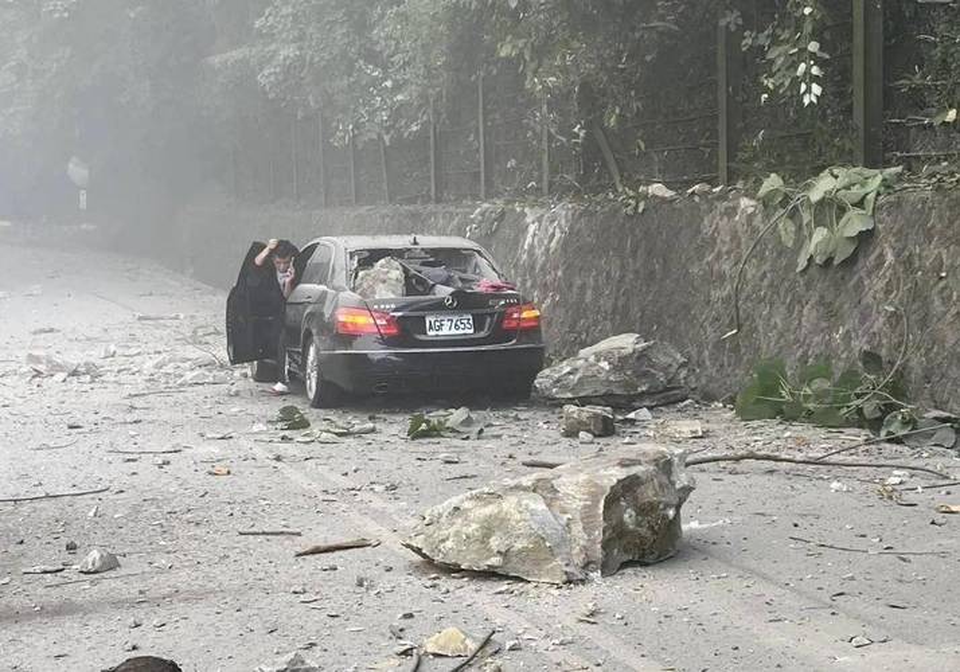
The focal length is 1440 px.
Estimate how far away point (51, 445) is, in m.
10.906
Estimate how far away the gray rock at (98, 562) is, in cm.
677.5
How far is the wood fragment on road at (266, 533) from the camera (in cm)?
745.5
